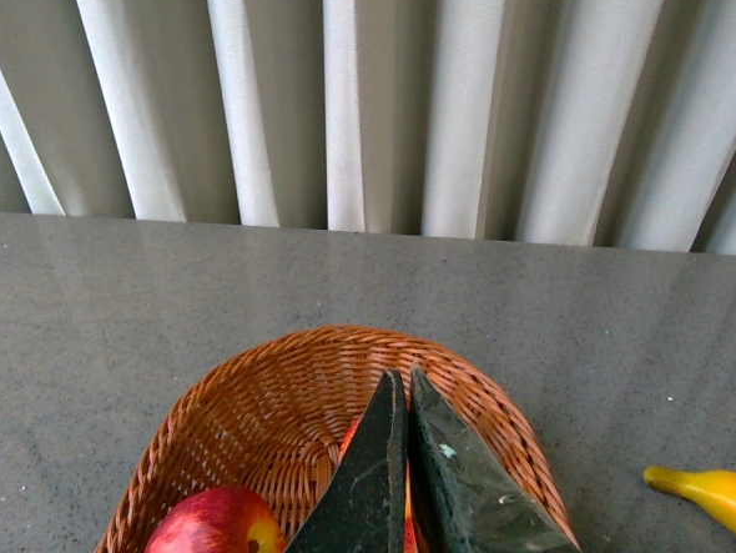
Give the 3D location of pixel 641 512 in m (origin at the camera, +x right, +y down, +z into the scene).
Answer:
(0.184, 0.159, 0.335)

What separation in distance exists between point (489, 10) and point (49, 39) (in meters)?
0.489

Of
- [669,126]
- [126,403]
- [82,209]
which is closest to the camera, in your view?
[126,403]

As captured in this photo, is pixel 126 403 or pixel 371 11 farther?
pixel 371 11

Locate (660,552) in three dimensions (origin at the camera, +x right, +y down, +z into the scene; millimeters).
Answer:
(184, 173, 313)

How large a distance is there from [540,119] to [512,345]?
11.27 inches

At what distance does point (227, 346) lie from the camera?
474 millimetres

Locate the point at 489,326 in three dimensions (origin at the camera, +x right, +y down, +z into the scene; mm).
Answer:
(122, 50, 504)

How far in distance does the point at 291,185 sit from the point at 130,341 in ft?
0.924

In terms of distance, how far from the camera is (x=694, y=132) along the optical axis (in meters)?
0.565

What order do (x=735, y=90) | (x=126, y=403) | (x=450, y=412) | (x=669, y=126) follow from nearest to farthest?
(x=450, y=412) < (x=126, y=403) < (x=735, y=90) < (x=669, y=126)

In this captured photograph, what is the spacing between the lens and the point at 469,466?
7.1cm

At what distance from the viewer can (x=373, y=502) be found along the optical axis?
0.064m

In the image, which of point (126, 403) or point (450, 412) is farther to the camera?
point (126, 403)

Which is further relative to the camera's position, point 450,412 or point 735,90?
point 735,90

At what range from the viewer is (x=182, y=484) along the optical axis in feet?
0.987

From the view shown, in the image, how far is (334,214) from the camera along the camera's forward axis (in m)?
0.659

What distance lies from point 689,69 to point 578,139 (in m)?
0.132

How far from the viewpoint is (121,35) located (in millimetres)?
524

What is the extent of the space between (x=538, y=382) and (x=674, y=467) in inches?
4.50

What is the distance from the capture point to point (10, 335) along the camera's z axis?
0.487m

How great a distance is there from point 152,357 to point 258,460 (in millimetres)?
172

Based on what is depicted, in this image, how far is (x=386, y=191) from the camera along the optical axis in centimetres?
63.9
